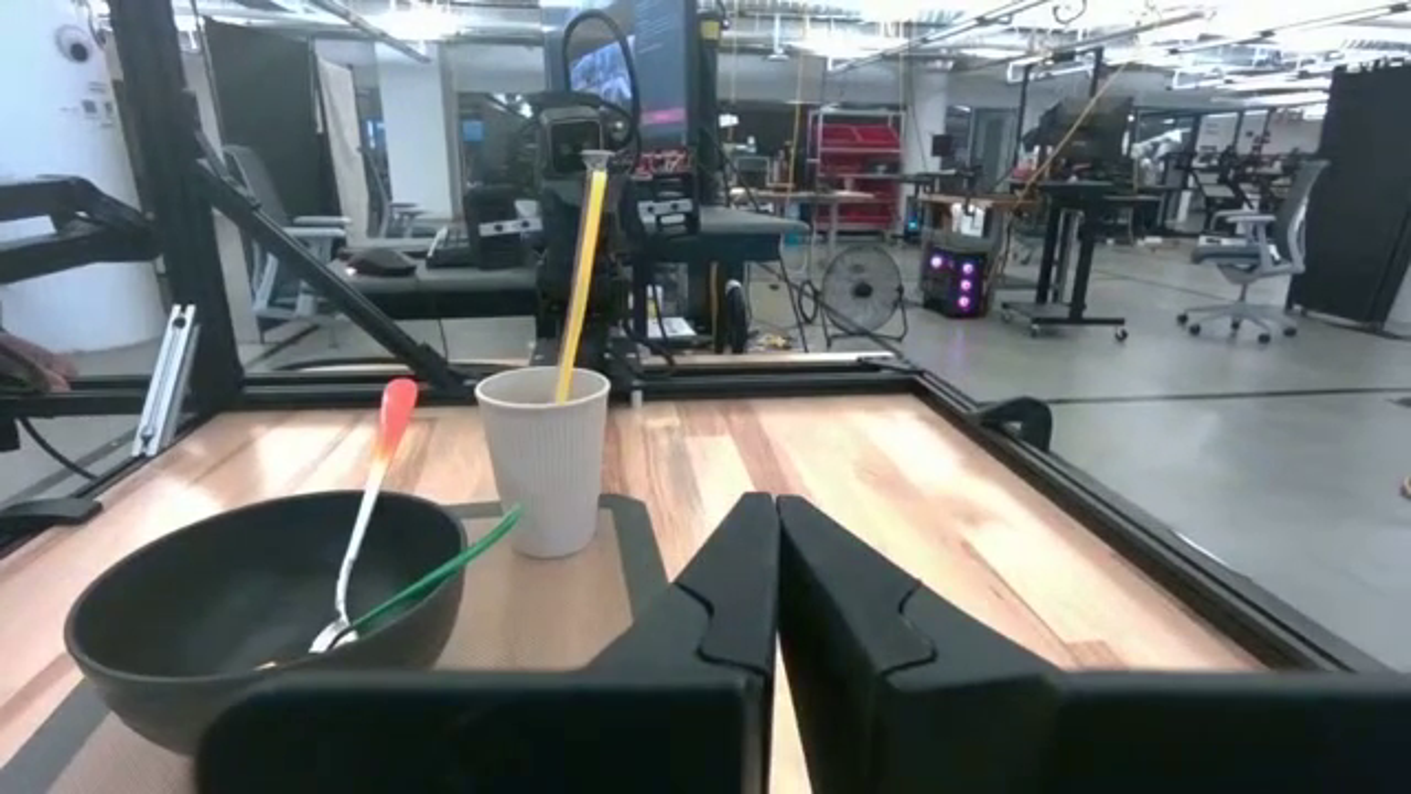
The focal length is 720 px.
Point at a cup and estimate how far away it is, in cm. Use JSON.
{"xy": [541, 433], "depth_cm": 41.7}
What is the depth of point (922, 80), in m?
5.101
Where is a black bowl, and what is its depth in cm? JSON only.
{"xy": [208, 607], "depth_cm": 32.8}
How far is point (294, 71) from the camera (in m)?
3.568
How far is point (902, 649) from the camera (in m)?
0.061
